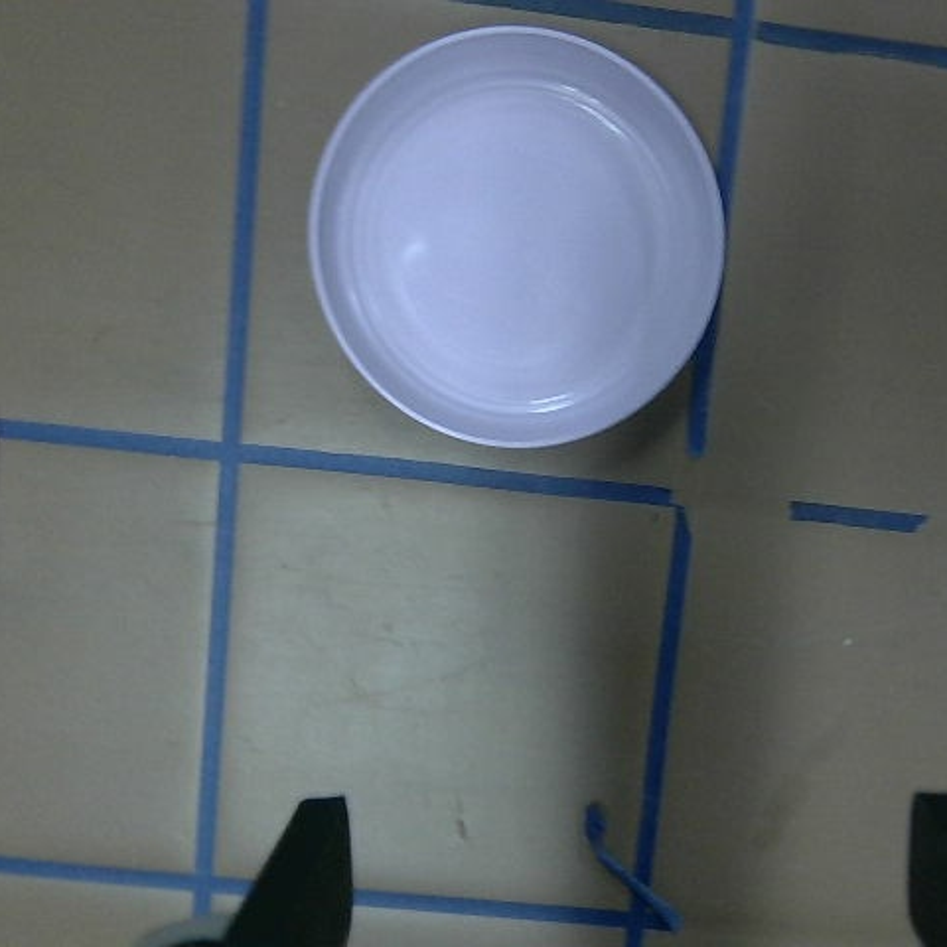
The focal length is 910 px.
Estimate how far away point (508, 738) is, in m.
0.503
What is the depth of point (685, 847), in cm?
51.4
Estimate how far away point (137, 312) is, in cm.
46.9
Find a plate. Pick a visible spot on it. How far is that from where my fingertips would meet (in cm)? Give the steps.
Where the fingertips would meet: at (634, 804), depth ~ 16.0 cm
Plate: at (515, 221), depth ~ 46.3 cm
Ahead = object depth - fingertip depth = 46.3 - 16.0 = 30.3 cm
Right of the fingertips ~ -3.8 cm
Down from the fingertips ~ -18.5 cm
Straight-line distance = sqrt(ahead**2 + right**2 + down**2) = sqrt(30.3**2 + (-3.8)**2 + (-18.5)**2) = 35.7 cm
